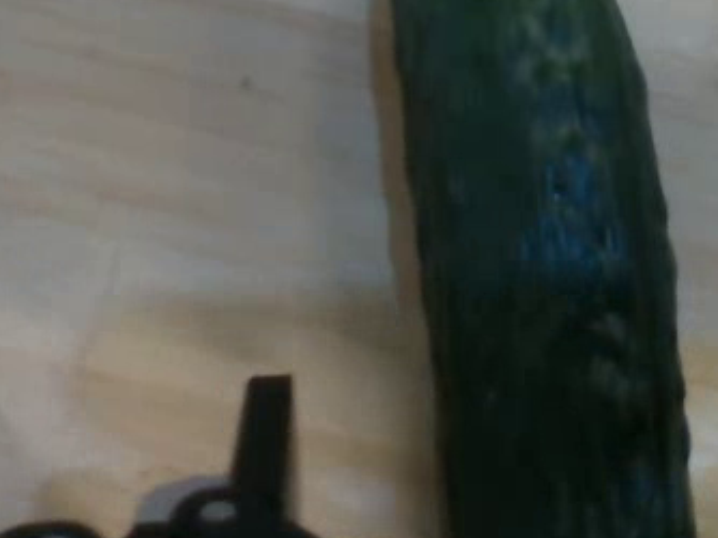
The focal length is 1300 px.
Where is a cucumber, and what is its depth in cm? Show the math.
Location: (538, 203)
Edges: (414, 230), (665, 204)
Size in pixels = sqrt((665 - 414)^2 + (230 - 204)^2) = 252 px
Physical size: about 4.0 cm
Distance from the camera = focal length * physical size / size in pixels = 1300 * 4.0 / 252 = 20.6 cm
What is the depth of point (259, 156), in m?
0.244
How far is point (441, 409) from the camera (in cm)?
20.6
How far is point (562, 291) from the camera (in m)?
0.193
